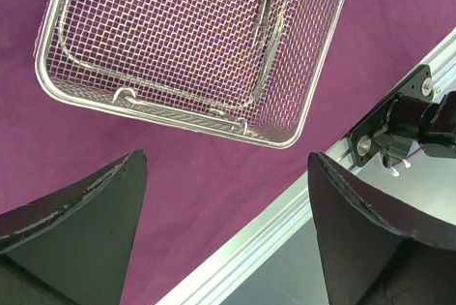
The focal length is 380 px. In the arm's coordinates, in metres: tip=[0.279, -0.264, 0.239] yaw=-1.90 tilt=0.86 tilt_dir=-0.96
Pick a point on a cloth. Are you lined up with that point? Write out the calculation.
Cloth: at (10, 144)
Where the gripper would land if it went straight down: (112, 96)
Gap right in the picture: about -0.068 m
Gap up in the picture: about -0.042 m
Picture right, in the arm's axes = (cos(yaw), sin(yaw)) = (cos(-1.90), sin(-1.90)) = (-0.323, -0.946)
Picture up, in the arm's axes = (-sin(yaw), cos(yaw)) = (0.946, -0.323)
Move = gap right * picture right + gap up * picture up = -0.068 * (-0.323, -0.946) + (-0.042) * (0.946, -0.323) = (-0.018, 0.078) m
Goal = tip + move = (0.279, -0.264) + (-0.018, 0.078) = (0.261, -0.186) m
Length of the move = sqrt((-0.018)^2 + 0.078^2) = 0.080 m
Lined up (within 0.02 m)? 0.080 >= 0.02, so no
